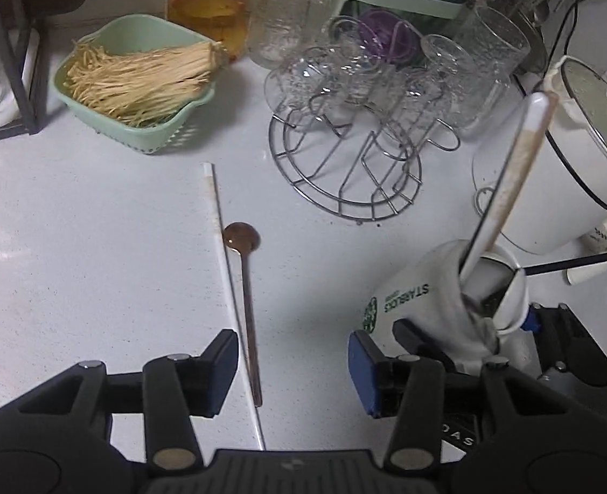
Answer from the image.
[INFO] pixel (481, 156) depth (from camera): 44 cm
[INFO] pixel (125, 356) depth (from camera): 27 cm
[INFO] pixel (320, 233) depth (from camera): 36 cm
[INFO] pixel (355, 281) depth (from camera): 36 cm
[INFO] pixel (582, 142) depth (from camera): 30 cm
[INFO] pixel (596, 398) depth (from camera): 19 cm
